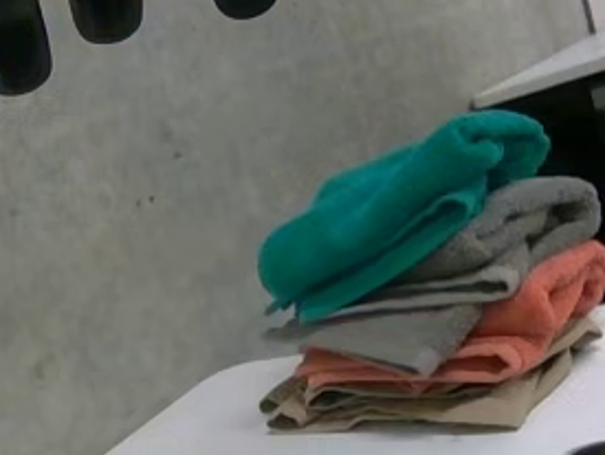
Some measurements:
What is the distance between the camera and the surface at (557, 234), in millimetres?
approx. 637 millimetres

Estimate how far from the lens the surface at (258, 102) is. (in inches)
approx. 46.4 inches

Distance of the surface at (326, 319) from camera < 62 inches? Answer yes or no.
yes

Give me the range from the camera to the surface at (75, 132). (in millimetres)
approx. 892 millimetres

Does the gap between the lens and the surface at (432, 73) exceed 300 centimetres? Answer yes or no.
no

